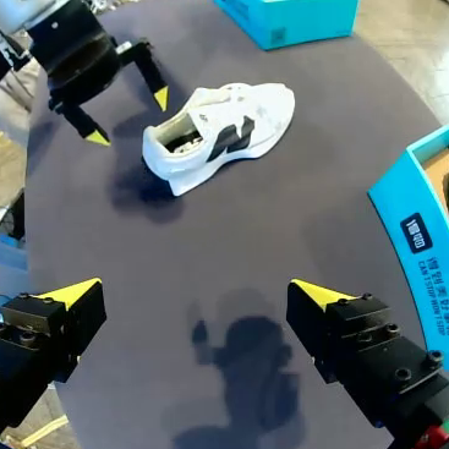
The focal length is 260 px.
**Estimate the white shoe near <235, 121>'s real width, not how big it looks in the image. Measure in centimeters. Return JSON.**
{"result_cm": 12.7}

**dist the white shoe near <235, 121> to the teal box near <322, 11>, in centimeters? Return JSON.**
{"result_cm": 42.7}

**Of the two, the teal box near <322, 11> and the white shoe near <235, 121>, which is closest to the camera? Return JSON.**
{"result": "white shoe"}

